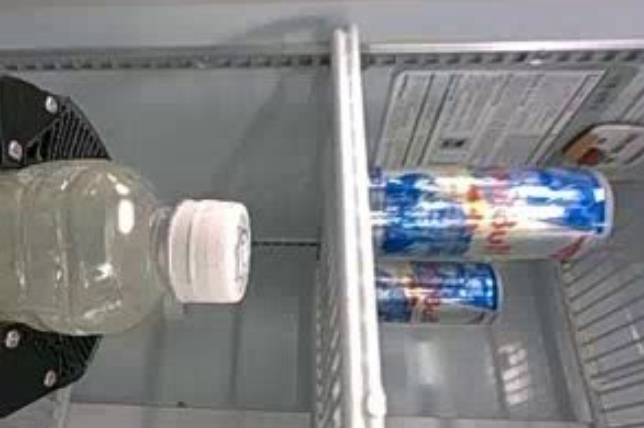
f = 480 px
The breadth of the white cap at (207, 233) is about 2.4 centimeters.
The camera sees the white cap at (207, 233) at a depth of 13.6 centimeters.
